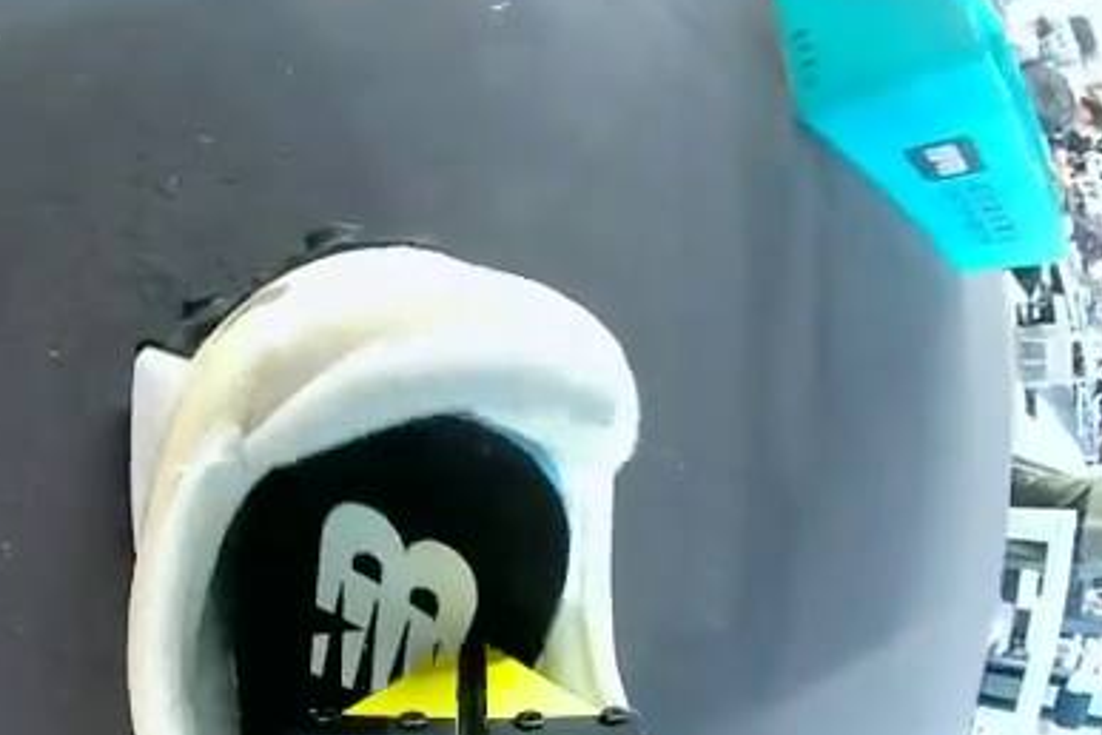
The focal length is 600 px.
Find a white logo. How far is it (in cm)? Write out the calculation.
Position in the image: (397, 593)
Edge pixels: (316, 592), (475, 607)
Size in pixels = sqrt((475 - 316)^2 + (607 - 592)^2) = 160 px
Physical size: about 2.8 cm
Depth = focal length * physical size / size in pixels = 600 * 2.8 / 160 = 10.5 cm
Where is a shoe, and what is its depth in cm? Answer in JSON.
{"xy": [340, 517], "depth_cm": 9.5}
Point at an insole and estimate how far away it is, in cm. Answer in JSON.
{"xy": [417, 542], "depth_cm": 9.7}
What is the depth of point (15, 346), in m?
0.126
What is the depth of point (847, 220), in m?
0.321
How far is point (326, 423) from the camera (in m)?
0.064
